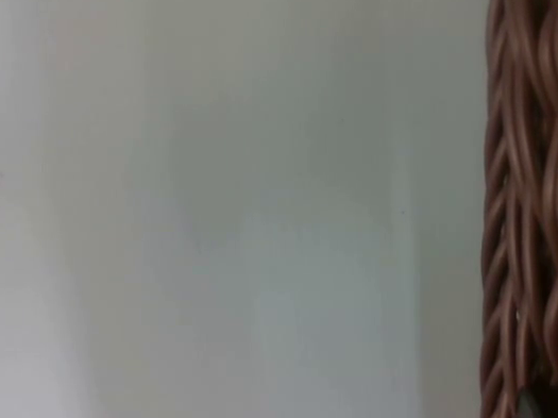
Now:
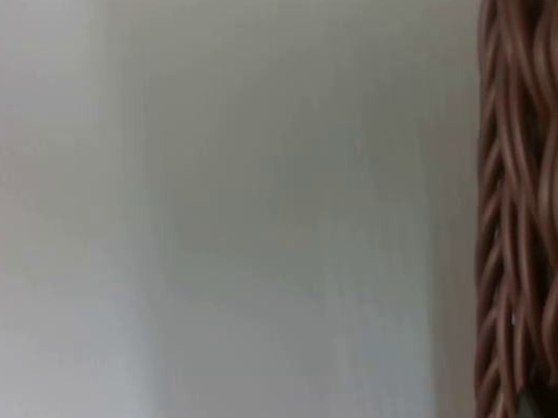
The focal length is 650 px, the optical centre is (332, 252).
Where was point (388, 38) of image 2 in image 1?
out of view
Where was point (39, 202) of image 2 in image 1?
out of view
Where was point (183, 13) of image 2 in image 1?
out of view
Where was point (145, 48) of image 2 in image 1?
out of view
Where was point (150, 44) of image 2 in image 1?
out of view
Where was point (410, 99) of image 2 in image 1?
out of view
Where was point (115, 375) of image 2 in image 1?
out of view
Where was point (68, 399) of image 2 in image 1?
out of view
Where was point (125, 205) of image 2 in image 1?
out of view
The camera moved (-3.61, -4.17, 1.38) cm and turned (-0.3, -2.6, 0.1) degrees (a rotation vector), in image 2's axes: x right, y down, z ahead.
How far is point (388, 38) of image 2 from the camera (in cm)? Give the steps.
Match in image 1: out of view, so can't triangulate
Estimated depth ≈ 17.2 cm
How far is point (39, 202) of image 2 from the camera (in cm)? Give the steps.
Match in image 1: out of view, so can't triangulate
Estimated depth ≈ 14.9 cm
